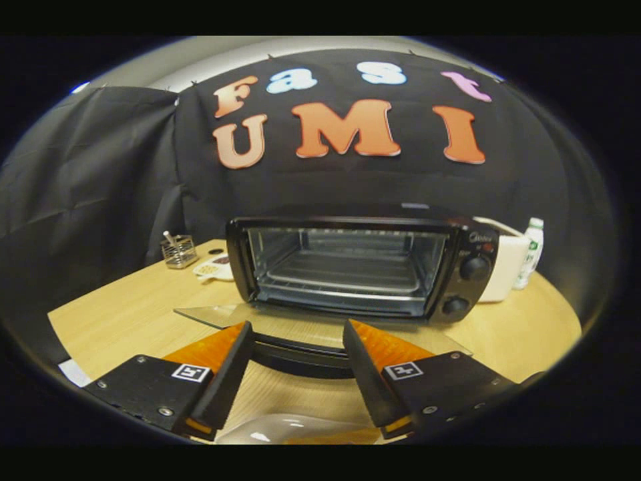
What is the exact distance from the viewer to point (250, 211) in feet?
2.966

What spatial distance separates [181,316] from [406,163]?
0.796 metres

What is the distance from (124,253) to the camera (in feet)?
2.215

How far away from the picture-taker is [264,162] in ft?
2.657

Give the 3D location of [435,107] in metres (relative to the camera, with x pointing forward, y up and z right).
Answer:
(0.557, 0.551, 0.428)

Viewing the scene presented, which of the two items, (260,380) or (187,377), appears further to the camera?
(260,380)

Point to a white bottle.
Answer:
(530, 252)

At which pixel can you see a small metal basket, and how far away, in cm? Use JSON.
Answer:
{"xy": [179, 251], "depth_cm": 52.1}

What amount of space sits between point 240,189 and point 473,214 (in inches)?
37.14

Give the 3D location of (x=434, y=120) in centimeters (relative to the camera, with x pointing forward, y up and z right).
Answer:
(58.2, 48.8, 41.6)

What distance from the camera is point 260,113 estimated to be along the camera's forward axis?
28.78 inches

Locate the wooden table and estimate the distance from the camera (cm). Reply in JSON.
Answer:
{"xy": [133, 314], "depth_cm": 28.0}

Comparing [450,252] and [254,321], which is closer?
[450,252]

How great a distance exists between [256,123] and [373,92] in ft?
1.601

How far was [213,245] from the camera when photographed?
0.802 metres

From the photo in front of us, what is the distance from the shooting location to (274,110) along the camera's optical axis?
71.5 centimetres

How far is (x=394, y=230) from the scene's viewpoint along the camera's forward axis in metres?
0.225

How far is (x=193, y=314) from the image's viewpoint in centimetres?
31.3

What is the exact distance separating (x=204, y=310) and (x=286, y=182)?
0.635 m

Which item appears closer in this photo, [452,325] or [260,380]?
[260,380]

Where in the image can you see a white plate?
(280, 427)

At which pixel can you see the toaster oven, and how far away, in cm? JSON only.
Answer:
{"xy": [360, 267], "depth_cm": 36.8}
